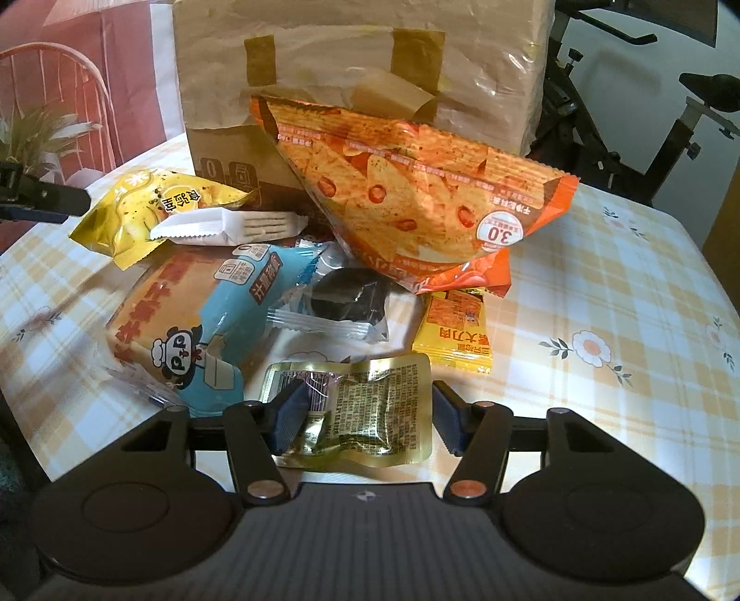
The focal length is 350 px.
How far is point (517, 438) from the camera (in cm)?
8.2
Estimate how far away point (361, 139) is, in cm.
12.1
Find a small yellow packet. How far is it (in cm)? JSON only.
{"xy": [455, 333], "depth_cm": 18.1}
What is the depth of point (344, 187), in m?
0.136
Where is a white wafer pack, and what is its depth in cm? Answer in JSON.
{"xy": [231, 226], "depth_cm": 17.0}
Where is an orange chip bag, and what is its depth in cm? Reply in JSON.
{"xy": [416, 194], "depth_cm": 12.6}
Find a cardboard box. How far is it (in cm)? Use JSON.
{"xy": [323, 78], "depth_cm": 17.5}
